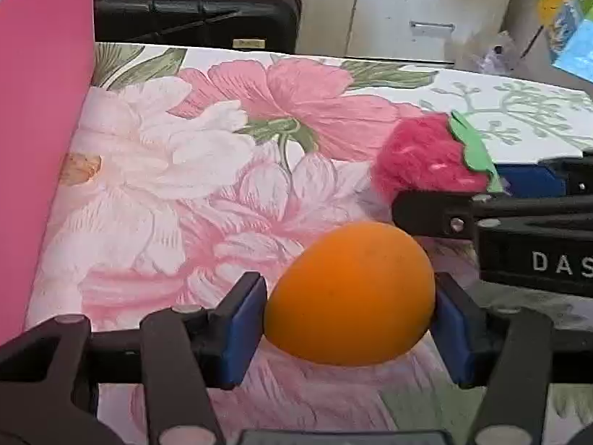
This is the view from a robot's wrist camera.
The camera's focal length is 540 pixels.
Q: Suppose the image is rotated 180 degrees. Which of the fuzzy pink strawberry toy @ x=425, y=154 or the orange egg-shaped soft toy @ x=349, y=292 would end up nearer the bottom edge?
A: The fuzzy pink strawberry toy
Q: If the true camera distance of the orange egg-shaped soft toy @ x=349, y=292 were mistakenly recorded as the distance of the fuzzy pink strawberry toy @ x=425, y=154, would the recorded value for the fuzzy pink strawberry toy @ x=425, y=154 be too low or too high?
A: Too low
